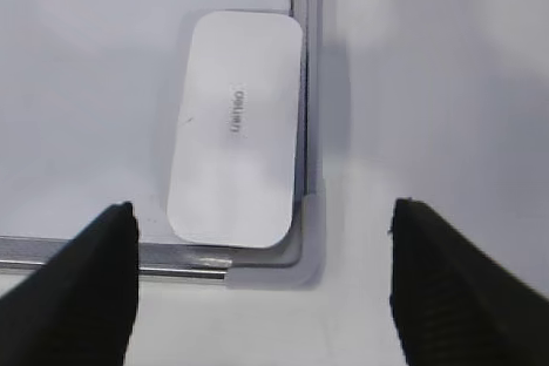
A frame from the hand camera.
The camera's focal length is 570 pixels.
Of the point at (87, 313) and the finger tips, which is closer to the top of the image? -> The finger tips
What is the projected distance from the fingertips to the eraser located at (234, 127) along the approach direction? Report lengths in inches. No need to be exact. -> ~6 in
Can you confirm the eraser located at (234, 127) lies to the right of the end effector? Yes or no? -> No
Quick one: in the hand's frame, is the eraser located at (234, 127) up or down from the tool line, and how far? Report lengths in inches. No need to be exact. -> Down by 2 in
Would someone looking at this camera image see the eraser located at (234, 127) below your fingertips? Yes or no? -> No
